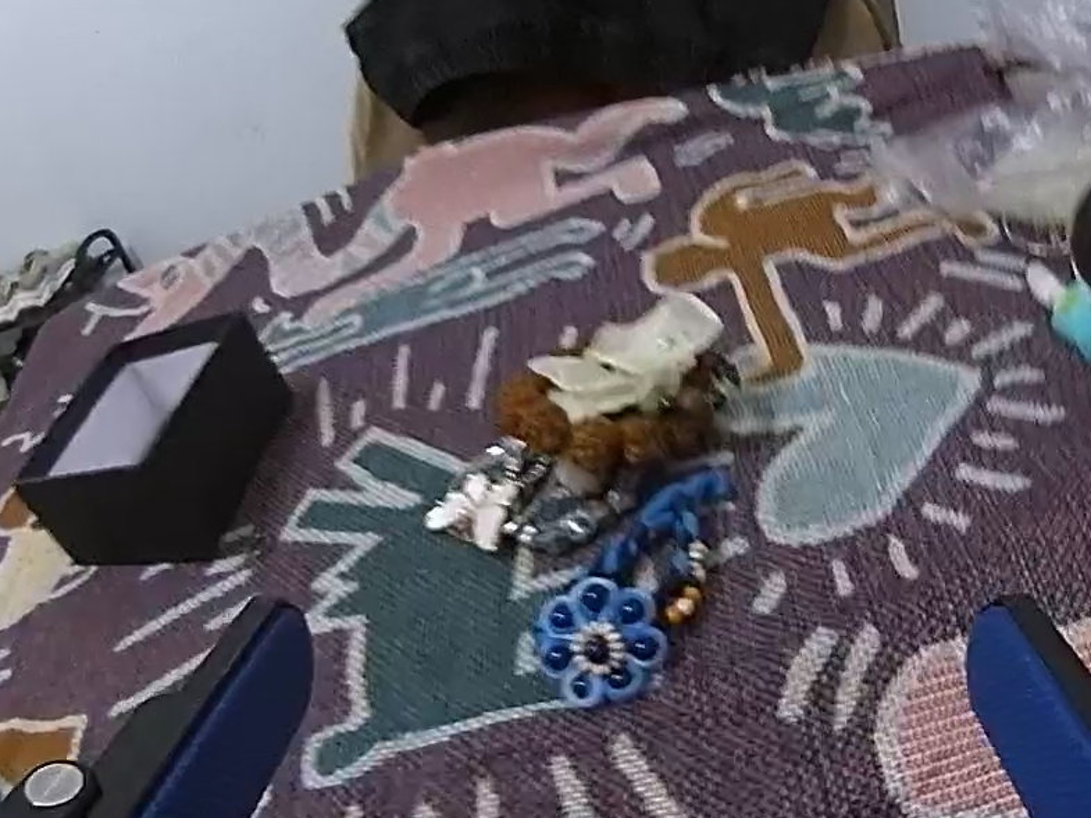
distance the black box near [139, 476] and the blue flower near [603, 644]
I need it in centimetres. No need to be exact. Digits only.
22

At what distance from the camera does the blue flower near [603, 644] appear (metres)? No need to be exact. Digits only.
0.25

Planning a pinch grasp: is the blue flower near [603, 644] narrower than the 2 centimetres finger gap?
No.

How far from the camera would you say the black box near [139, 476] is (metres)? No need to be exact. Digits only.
0.32

